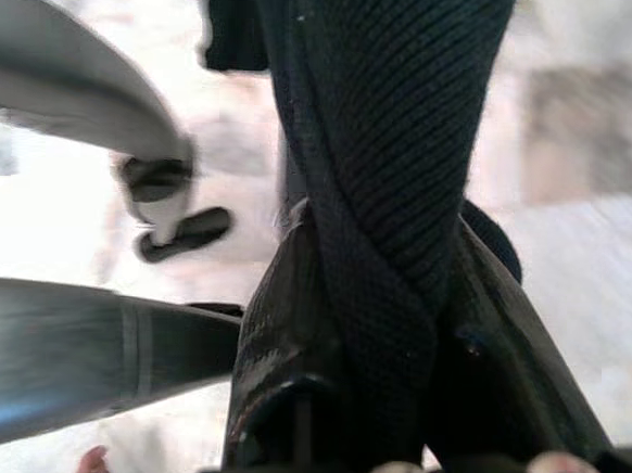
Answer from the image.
1. Judging from the image, how far is point column 212, row 425 from point column 34, row 400 (centimeters)?
Best guess: 59.1 cm.
2. Find the depth of point column 212, row 425. (Unit: centimeters)
Looks like 76.2 cm.
3. Judge whether point column 105, row 360 lies more than 14 cm away from the camera. True or false?
true
